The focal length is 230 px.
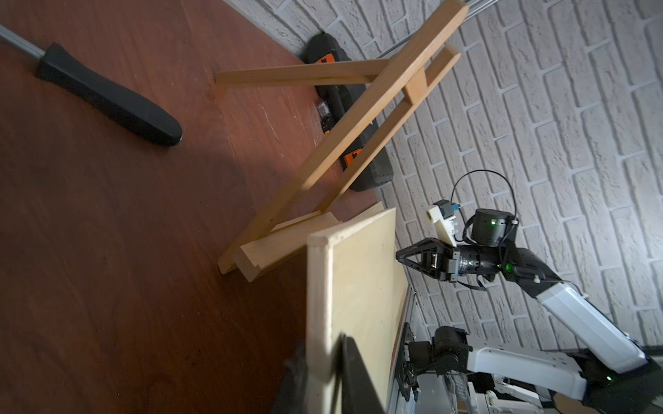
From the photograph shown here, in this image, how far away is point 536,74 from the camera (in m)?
0.633

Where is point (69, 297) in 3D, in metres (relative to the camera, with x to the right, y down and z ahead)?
(-0.153, 0.046, 0.137)

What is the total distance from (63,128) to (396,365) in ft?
2.030

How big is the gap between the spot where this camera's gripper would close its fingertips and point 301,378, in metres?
0.030

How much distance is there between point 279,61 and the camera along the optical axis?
45.7cm

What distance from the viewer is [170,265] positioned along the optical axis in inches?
7.43

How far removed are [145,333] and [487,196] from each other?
0.857 meters

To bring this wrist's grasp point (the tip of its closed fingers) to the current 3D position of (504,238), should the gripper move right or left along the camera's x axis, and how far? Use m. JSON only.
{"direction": "right", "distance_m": 0.354}

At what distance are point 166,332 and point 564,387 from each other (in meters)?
0.681

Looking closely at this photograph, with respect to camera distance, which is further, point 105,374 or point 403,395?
point 403,395

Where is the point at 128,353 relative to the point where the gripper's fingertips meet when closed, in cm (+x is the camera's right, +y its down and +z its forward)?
(-13.0, 3.6, 5.8)

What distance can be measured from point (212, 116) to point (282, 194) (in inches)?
6.07

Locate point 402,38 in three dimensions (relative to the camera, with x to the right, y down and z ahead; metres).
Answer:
(0.238, -0.512, 0.721)

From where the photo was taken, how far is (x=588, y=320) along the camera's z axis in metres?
0.420

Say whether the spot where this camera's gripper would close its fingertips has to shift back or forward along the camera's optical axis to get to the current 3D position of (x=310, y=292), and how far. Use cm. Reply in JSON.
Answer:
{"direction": "back", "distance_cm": 2.3}

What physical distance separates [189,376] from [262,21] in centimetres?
55.6

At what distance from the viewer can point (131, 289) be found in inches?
6.44

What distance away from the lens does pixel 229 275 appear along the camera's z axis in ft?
0.759

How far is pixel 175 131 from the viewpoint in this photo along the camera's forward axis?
0.205 meters

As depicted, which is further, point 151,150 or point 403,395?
point 403,395

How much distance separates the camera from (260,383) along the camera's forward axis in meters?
0.228

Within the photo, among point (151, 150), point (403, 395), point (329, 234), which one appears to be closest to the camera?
point (329, 234)

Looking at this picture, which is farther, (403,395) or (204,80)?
(403,395)

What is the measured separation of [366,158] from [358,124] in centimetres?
12.2

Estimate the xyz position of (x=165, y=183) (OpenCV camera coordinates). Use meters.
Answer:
(-0.141, -0.025, 0.204)

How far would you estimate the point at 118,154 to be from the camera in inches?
7.09

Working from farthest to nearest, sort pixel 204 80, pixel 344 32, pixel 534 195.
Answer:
1. pixel 534 195
2. pixel 344 32
3. pixel 204 80
